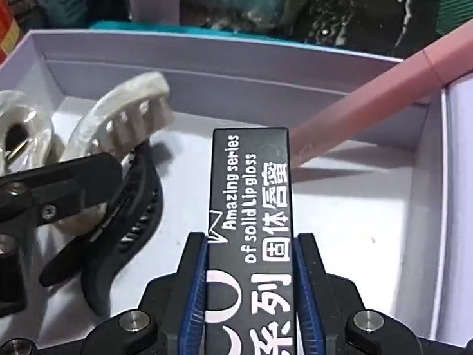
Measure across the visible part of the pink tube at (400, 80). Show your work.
Real size ~ 1.6 cm
Edges: (392, 66), (414, 103)
Size in pixels = sqrt((414 - 392)**2 + (103 - 66)**2) = 43 px
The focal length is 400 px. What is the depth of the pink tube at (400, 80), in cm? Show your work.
Depth = focal length * real size / size in pixels = 400 * 1.6 / 43 = 14.9 cm
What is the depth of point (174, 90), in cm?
20.5
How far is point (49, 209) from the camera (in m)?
0.110
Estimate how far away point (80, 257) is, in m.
0.154
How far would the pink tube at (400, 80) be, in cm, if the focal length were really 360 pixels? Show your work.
Depth = focal length * real size / size in pixels = 360 * 1.6 / 43 = 13.4 cm
